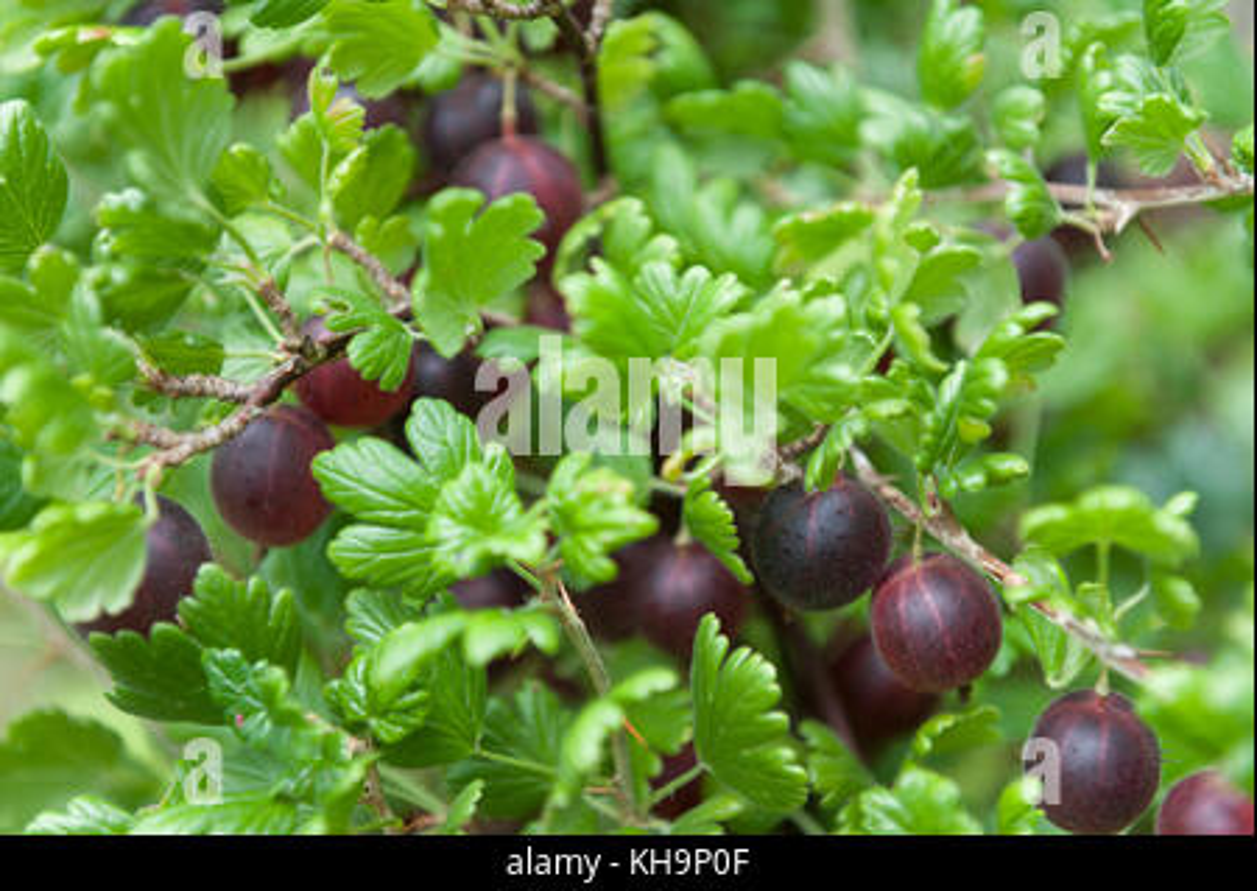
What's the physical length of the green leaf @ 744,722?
about 3 cm
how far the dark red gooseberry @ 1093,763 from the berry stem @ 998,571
about 3 cm
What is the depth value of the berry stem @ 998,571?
about 27 cm
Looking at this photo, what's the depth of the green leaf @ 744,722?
about 27 cm
